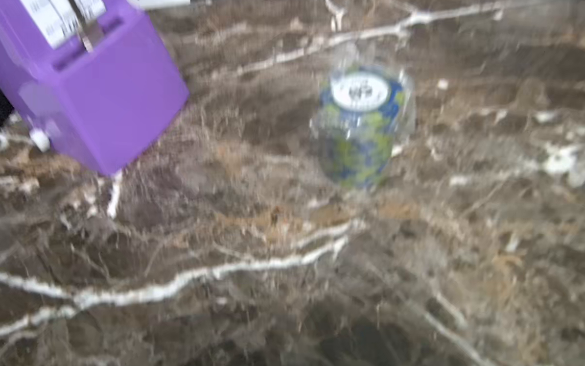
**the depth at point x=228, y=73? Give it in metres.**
0.277 metres.

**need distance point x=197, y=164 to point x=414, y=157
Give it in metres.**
0.136 metres.

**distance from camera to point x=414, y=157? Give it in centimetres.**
20.4 centimetres.

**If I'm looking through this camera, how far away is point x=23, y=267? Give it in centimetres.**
17.8 centimetres.

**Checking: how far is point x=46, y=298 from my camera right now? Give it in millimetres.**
166 millimetres.

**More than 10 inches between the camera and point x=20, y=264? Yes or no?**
No.

